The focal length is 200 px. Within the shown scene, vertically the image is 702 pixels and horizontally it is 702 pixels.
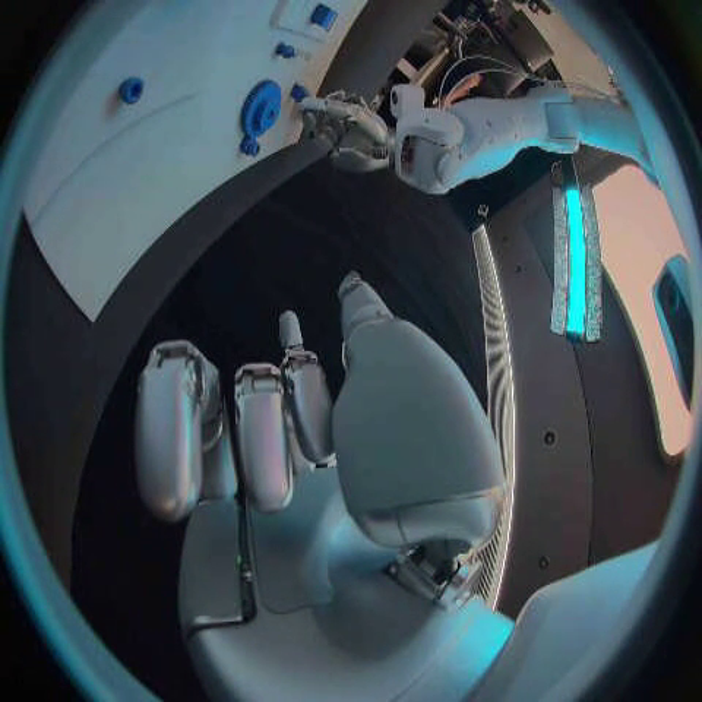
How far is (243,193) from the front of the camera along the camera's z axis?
269mm

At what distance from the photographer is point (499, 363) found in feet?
4.244

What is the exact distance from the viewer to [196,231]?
212 mm

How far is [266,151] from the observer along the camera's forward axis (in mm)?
235

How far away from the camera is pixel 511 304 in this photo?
1.391m

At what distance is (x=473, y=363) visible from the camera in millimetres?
1226

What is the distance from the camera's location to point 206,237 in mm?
245

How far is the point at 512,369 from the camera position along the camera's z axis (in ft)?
3.852

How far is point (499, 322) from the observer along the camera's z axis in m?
1.441

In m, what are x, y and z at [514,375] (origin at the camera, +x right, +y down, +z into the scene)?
(1.250, 0.143, 1.147)

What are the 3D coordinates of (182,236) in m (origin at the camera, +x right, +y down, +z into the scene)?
(-0.209, -0.118, 0.185)

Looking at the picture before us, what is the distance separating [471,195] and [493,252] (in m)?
0.839

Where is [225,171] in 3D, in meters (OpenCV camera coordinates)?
(-0.154, -0.185, 0.187)

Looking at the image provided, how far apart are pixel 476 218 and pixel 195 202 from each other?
3.203 m
